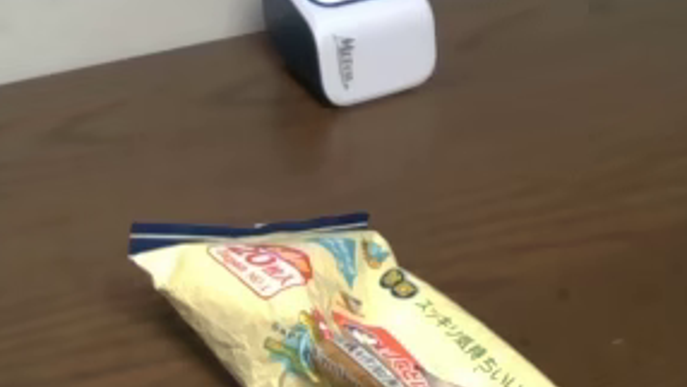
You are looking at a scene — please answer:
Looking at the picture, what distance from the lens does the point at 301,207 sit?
1.396 feet

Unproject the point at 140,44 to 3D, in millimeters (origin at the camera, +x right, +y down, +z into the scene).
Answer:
(-159, -116, 596)

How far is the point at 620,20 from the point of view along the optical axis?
0.63m

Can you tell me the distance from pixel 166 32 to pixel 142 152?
0.520 feet

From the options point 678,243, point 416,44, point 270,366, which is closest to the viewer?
point 270,366

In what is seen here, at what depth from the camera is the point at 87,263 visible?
0.39 metres

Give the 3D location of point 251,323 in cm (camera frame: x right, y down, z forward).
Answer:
(-3.3, 4.6, 27.6)

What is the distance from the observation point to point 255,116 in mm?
514

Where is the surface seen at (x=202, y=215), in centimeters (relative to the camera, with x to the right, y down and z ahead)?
(-7.8, 1.2, 42.3)

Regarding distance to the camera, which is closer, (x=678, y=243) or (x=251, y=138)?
(x=678, y=243)

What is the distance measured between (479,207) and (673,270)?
98 mm

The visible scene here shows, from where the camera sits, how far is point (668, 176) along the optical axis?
0.44 m

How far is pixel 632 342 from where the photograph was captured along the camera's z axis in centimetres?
34.0

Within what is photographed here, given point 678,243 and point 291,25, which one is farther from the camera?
point 291,25

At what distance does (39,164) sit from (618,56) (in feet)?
1.34

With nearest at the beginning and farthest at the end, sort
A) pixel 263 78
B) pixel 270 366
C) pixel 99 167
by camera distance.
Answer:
1. pixel 270 366
2. pixel 99 167
3. pixel 263 78

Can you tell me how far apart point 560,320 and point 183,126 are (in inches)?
10.67

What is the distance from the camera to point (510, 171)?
45.2cm

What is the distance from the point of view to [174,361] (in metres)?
0.33

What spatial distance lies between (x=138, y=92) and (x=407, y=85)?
189 mm

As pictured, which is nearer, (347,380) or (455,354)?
(347,380)

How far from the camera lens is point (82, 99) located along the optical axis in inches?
21.31

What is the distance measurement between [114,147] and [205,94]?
0.280ft
